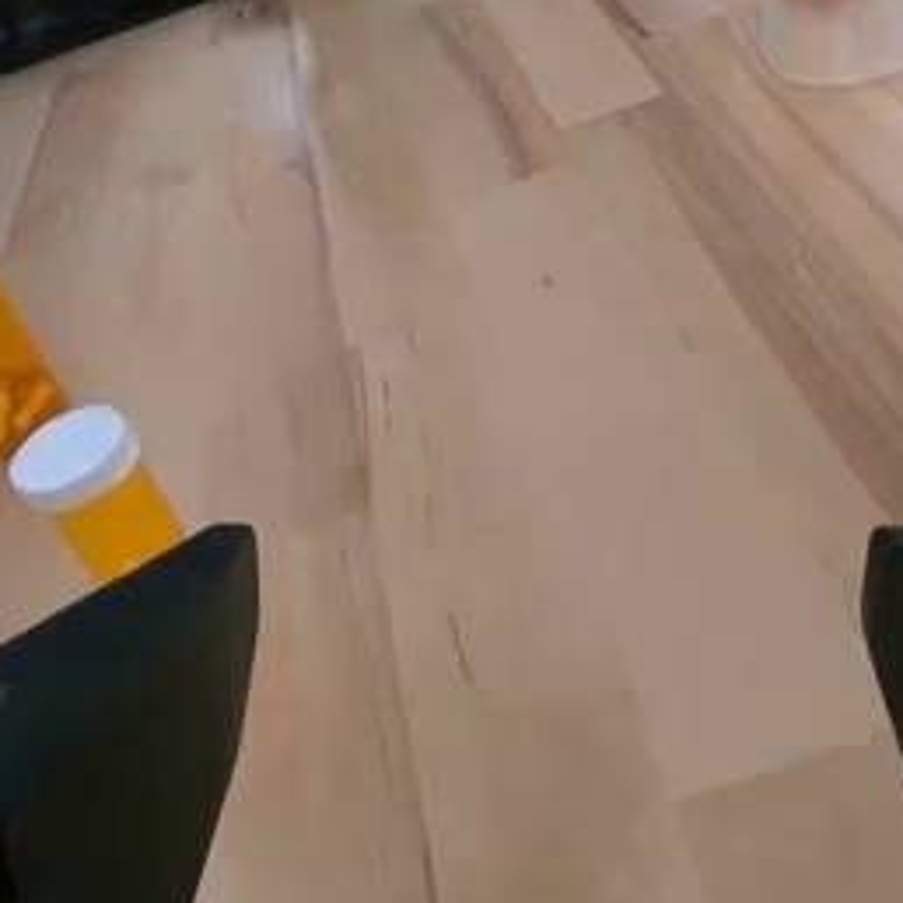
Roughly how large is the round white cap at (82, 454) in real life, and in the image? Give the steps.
Actual size ≈ 2.6 cm
Opposite edges: (14, 488), (130, 431)
Size in pixels = sqrt((130 - 14)^2 + (488 - 431)^2) = 129 px
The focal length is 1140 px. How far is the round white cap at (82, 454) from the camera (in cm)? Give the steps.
Depth = focal length * actual size / size in pixels = 1140 * 2.6 / 129 = 23.0 cm
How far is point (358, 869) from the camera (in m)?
0.215
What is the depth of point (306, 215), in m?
0.426
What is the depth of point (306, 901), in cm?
21.3
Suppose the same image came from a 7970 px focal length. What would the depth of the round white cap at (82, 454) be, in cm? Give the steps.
Depth = focal length * actual size / size in pixels = 7970 * 2.6 / 129 = 160.6 cm
